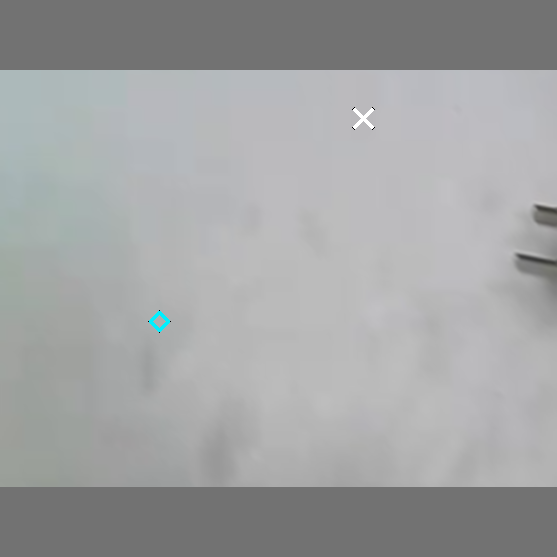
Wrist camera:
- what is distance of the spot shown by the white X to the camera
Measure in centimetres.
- 21.0 cm.
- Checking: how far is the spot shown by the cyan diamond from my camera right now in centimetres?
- 20.0 cm.
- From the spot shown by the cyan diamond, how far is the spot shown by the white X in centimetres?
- 6.1 cm.
